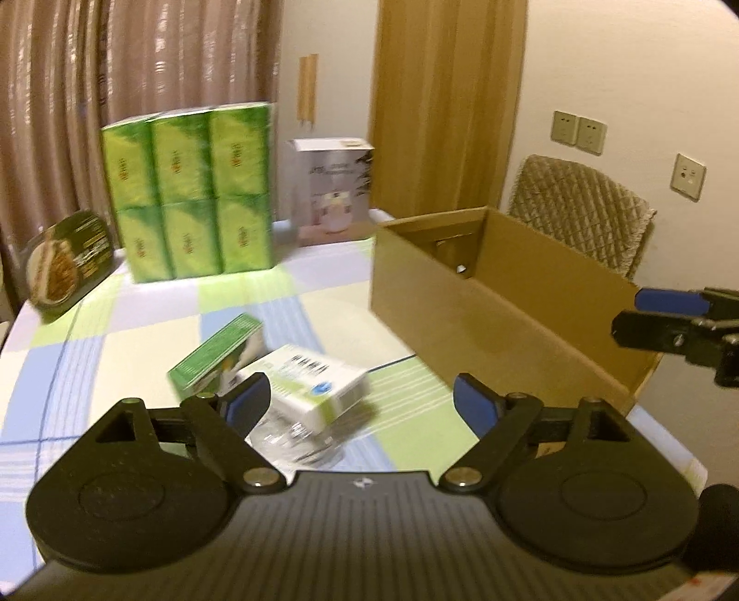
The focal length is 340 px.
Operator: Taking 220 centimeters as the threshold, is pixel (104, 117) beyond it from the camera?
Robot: No
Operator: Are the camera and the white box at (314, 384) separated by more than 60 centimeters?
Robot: No
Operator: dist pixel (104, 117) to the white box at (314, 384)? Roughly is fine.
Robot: ~136 centimeters
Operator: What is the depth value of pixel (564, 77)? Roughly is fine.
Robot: ~69 centimeters
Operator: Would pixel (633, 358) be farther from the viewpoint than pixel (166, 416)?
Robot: Yes
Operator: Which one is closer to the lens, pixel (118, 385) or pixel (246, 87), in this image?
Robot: Pixel (118, 385)
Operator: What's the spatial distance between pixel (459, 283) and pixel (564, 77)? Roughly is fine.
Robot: ~83 centimeters
